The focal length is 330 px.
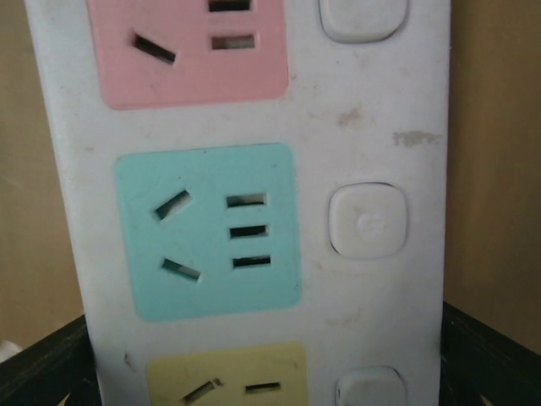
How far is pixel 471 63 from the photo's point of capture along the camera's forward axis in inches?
3.51

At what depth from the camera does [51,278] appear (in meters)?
0.11

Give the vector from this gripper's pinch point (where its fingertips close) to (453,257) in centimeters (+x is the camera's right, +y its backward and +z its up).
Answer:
(5.5, -0.4, 1.7)

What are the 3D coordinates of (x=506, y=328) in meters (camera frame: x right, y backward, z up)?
(0.074, -0.103, -0.039)

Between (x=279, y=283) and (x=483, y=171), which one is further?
(x=483, y=171)

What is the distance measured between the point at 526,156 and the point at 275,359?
3.48 inches

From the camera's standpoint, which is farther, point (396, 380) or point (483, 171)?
point (483, 171)

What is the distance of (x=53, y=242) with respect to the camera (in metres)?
0.10

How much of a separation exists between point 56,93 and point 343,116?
55mm

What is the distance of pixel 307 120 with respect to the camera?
0.07m

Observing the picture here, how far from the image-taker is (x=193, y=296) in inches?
2.65

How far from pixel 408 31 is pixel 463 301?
0.08m

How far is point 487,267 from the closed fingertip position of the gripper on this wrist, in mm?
67

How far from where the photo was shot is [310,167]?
6.8 centimetres

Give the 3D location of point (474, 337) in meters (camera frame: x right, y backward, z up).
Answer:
(0.043, -0.069, -0.028)

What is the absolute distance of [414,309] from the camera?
0.242ft

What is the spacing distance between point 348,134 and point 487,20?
58mm

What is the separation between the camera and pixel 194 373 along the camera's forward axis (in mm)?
71

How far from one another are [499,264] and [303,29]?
3.52 inches

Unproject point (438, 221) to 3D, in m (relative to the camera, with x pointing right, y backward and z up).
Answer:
(0.037, -0.072, -0.004)

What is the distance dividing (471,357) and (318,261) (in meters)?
0.04

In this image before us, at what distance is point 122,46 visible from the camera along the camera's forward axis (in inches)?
2.38

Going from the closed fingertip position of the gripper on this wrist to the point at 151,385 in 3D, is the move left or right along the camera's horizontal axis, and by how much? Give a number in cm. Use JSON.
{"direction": "left", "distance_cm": 2.7}
